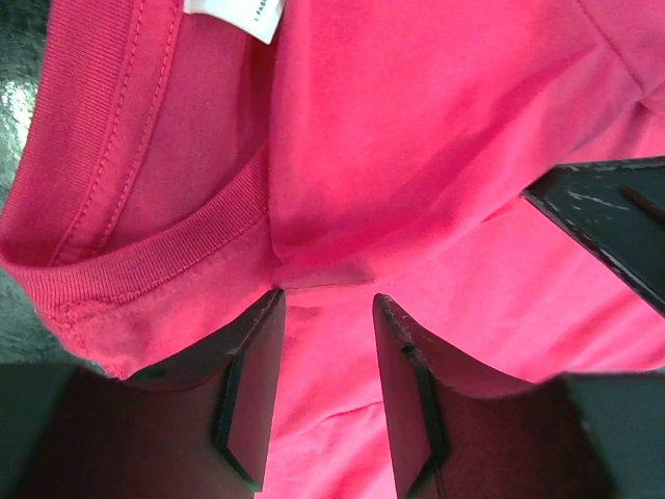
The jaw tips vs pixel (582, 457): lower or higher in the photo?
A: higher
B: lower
A

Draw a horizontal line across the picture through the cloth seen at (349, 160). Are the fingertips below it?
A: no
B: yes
B

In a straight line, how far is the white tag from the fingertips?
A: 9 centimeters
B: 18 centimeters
A

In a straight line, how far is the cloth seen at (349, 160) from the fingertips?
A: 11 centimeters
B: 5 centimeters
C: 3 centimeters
B

